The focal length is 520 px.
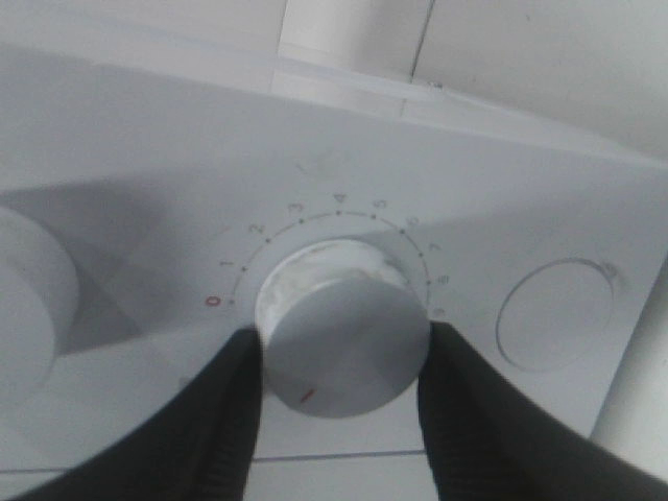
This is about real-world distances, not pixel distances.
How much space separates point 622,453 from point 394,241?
0.366ft

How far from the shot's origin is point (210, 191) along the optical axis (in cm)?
10.3

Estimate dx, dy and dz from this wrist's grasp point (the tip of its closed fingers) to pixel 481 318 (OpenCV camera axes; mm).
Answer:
(36, -10, 8)

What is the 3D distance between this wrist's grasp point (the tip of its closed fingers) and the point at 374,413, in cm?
2.2

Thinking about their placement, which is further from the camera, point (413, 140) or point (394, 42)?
point (394, 42)

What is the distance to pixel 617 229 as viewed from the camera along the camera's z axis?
0.127 metres

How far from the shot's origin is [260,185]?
0.339 feet

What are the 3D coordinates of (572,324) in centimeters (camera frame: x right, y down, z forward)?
(6.1, 2.4, 13.5)

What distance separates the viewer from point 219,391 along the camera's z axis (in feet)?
0.284

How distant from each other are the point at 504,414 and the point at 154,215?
73 mm

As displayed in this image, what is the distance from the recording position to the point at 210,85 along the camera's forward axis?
9.6 cm

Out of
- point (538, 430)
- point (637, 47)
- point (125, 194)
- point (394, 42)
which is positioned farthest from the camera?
point (394, 42)

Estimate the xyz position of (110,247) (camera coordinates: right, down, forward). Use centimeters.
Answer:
(-4.4, 0.3, 10.4)

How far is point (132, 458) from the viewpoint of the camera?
0.220ft

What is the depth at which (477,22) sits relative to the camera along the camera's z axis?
1.011 feet

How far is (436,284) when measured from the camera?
0.401ft

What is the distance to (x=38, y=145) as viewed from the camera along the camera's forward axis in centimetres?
9.5

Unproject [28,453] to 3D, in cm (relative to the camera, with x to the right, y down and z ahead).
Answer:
(-6.9, 5.0, 11.9)

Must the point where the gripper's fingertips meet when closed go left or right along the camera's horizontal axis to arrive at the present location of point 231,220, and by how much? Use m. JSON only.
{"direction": "left", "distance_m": 0.021}

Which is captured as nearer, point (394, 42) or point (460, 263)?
point (460, 263)

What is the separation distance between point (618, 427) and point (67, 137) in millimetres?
174

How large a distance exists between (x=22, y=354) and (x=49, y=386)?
23mm

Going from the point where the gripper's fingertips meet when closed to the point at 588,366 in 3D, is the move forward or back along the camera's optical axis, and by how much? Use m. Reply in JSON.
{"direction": "forward", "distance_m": 0.022}

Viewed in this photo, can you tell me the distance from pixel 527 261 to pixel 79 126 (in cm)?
10.0

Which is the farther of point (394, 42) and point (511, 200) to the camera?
point (394, 42)

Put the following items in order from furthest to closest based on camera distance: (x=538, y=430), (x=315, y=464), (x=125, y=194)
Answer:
(x=315, y=464) → (x=125, y=194) → (x=538, y=430)

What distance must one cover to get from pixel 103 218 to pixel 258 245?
0.030 m
